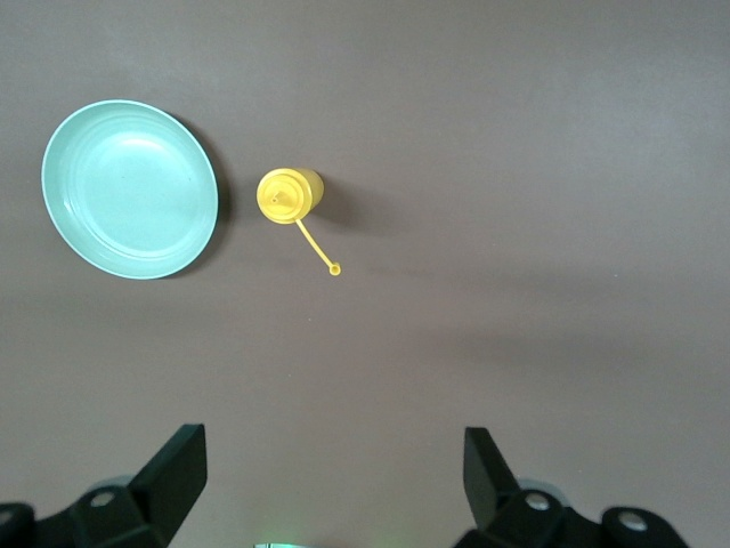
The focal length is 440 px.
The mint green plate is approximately 200 millimeters in width.
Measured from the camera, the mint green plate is 512 millimeters away.
